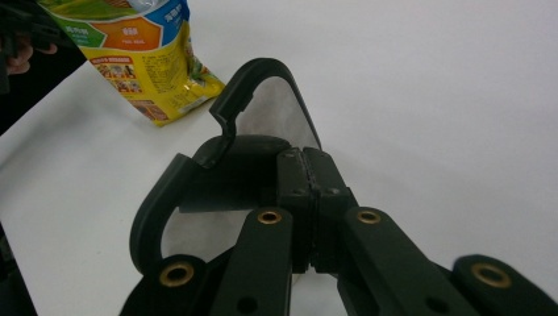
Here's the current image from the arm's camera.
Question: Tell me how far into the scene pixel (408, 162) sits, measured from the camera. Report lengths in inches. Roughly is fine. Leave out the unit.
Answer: 9

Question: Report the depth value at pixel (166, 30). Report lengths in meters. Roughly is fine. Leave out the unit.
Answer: 0.24

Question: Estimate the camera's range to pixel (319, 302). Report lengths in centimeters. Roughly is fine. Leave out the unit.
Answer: 19

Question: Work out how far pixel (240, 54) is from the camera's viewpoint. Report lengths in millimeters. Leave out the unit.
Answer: 359

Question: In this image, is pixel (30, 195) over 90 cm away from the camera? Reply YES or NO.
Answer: NO

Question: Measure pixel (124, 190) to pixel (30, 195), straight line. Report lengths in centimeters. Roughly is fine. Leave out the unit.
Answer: 16

